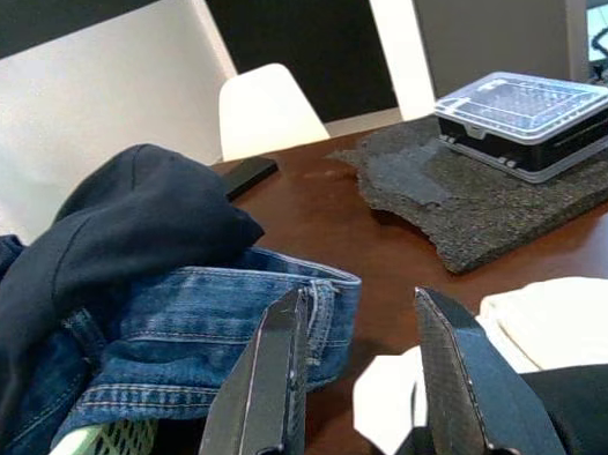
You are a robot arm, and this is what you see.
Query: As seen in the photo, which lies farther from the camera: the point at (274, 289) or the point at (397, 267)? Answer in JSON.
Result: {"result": "point at (397, 267)"}
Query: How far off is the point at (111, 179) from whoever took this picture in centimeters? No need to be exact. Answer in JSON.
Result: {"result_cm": 30}
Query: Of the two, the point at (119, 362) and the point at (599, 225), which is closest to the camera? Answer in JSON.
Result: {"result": "point at (119, 362)"}
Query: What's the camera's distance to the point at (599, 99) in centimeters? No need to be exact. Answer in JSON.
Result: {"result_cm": 38}
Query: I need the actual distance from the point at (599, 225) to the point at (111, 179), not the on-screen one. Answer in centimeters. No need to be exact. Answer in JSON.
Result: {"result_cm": 36}
